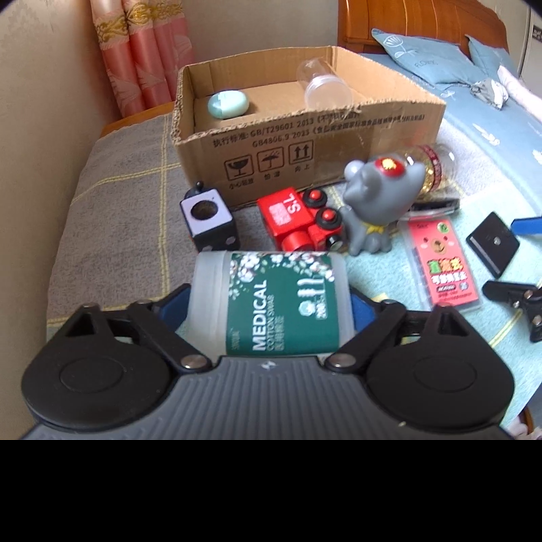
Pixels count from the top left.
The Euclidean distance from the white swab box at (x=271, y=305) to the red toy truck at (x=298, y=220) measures 7.1 centimetres.
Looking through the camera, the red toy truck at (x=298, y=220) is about 17.0 centimetres away.
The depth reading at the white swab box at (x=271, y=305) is 11.6 centimetres.
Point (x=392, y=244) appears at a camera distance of 18.6 centimetres.
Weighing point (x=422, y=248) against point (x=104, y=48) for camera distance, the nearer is point (x=422, y=248).
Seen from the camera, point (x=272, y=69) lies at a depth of 34.6 centimetres.
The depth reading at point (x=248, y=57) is 32.0 centimetres.
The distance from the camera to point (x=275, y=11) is 85.3 centimetres.
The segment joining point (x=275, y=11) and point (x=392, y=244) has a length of 122.5 centimetres.
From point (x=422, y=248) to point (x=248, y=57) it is 34.9 centimetres.
